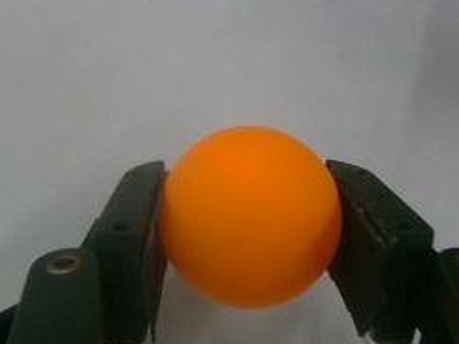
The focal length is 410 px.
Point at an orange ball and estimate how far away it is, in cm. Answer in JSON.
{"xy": [251, 215], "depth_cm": 6.9}
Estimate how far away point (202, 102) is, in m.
0.162
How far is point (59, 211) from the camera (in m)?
0.128
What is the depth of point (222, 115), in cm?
16.1
